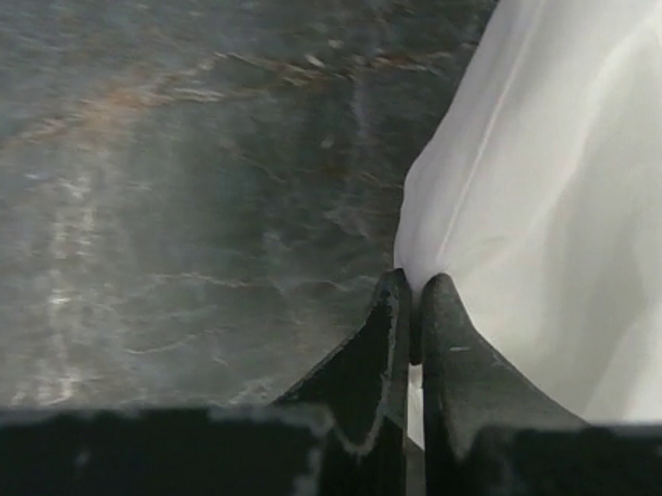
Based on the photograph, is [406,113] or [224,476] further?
[406,113]

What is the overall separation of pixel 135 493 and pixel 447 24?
169 mm

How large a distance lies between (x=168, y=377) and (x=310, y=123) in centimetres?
7.8

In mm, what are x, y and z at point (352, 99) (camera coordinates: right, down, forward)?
(6, -40, 181)

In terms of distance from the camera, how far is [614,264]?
20.3 centimetres

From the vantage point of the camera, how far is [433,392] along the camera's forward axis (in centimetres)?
8.4

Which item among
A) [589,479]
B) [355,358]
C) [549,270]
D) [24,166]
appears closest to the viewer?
[589,479]

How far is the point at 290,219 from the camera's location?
18.6 centimetres

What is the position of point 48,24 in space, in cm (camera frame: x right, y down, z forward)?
(-6.6, -5.3, 16.6)

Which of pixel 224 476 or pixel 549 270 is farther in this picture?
pixel 549 270

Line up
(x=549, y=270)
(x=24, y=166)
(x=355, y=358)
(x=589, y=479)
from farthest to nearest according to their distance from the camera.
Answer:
(x=549, y=270) > (x=24, y=166) > (x=355, y=358) > (x=589, y=479)

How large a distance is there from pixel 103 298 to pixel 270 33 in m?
0.081

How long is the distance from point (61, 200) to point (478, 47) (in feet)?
0.382

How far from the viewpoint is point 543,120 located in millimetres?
180

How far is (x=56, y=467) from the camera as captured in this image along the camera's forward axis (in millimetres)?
35

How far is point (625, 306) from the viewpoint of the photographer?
207 mm

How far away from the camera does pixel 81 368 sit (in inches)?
7.32

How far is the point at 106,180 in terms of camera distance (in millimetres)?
176

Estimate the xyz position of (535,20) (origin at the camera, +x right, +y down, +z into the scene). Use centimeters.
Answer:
(5.7, -6.3, 17.6)

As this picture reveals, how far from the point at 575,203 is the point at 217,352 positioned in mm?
111

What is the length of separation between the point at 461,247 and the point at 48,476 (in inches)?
5.78

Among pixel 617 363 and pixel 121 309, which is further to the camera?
pixel 617 363

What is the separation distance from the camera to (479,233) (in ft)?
0.583
